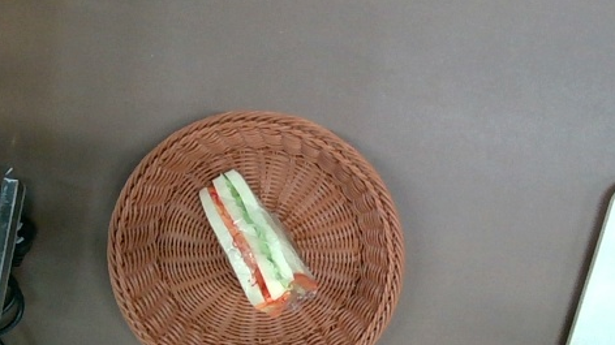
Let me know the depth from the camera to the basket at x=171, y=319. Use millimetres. From where the picture was taken, the basket at x=171, y=319 is about 544 millimetres away.
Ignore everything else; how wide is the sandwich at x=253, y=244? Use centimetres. Width-wise, the sandwich at x=253, y=244 comes in at 5.5 centimetres.
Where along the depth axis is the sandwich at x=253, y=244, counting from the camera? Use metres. The range from the camera to the sandwich at x=253, y=244 is 0.454 metres.
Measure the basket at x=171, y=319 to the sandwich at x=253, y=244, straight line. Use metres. Taking depth into account, the basket at x=171, y=319 and the sandwich at x=253, y=244 are 0.160 metres apart.
